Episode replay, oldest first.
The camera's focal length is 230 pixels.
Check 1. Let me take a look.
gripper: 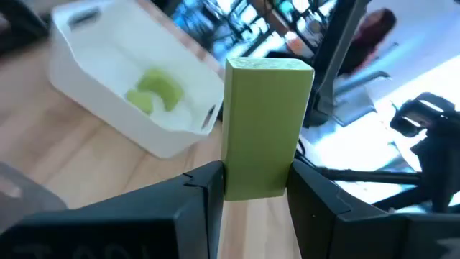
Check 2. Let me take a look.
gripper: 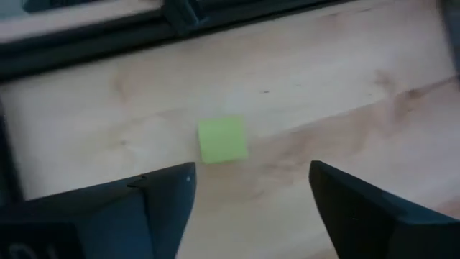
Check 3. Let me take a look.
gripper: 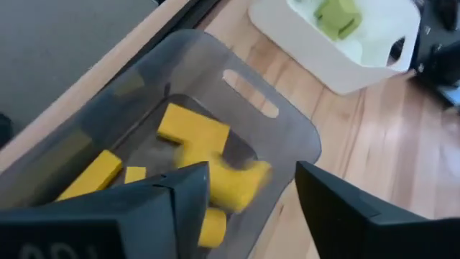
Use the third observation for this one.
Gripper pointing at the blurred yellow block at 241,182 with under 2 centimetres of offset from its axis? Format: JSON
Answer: {"answer": false}
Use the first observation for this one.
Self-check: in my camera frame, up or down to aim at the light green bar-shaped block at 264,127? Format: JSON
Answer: {"answer": "up"}
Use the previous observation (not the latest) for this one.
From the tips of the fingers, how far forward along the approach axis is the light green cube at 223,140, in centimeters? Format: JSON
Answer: {"answer_cm": 4.8}
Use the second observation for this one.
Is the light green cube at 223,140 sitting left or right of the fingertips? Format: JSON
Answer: {"answer": "left"}
